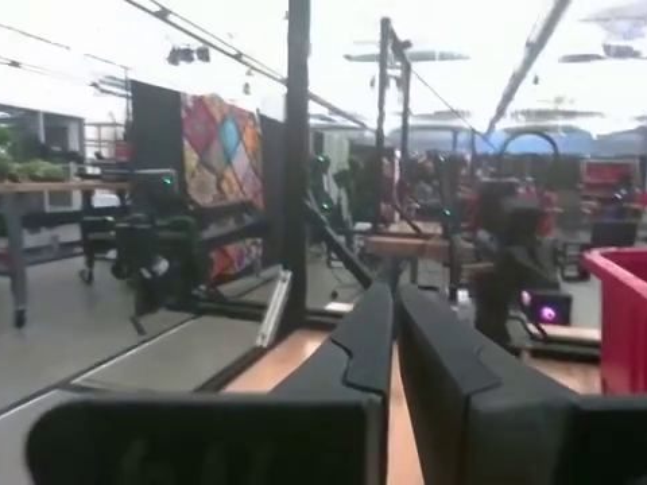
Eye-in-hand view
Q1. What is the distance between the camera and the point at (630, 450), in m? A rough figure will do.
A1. 0.03 meters.

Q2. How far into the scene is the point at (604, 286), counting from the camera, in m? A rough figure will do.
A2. 0.46 meters.

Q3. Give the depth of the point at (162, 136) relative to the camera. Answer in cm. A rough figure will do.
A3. 345 centimeters.

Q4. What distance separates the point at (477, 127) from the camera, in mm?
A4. 5178 millimeters.

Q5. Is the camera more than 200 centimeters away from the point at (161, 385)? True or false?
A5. True.

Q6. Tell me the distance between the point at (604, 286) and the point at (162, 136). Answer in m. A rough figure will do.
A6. 3.47 meters.

